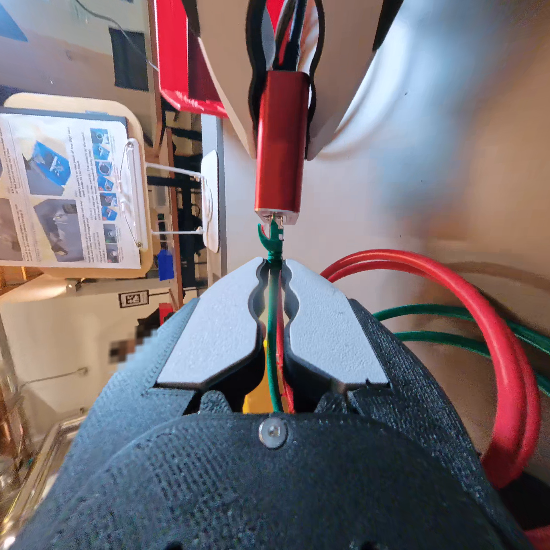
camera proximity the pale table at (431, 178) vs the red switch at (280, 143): The red switch.
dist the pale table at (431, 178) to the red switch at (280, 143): 9.0 cm.
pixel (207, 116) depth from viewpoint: 53.8 cm.
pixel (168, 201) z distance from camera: 172.2 cm.
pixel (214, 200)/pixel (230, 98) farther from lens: Pixel (214, 200).
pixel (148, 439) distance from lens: 4.9 cm.
